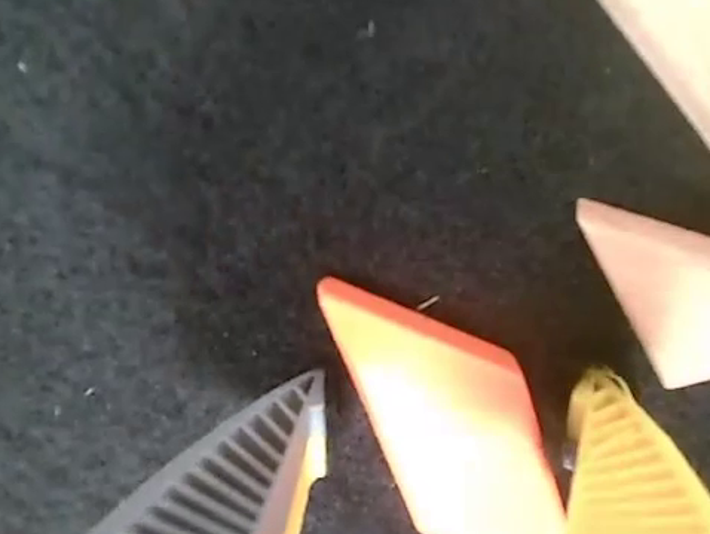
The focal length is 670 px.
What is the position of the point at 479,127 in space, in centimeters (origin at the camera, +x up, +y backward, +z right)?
(1.8, -8.9, 1.6)

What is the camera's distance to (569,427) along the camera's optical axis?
10.5 cm

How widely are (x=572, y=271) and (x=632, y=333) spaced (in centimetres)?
1.5

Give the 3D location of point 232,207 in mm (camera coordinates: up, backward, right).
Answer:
(8, -94, -17)

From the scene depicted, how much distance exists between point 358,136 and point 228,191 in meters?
0.019

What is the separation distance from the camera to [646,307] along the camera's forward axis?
0.097 meters

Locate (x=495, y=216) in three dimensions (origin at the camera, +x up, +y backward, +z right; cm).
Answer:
(0.7, -9.5, 2.0)

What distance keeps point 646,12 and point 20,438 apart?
110mm

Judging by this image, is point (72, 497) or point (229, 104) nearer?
point (229, 104)

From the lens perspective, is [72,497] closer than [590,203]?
No

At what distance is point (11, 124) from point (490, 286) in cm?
6.9

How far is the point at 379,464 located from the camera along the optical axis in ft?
0.366

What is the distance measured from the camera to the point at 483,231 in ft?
0.314

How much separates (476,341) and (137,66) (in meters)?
0.061

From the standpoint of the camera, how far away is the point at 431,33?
85 millimetres

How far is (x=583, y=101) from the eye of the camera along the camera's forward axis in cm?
8.8

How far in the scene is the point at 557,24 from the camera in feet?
0.278

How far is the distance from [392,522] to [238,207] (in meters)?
0.061

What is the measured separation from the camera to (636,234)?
9.3cm

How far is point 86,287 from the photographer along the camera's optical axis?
9.9cm
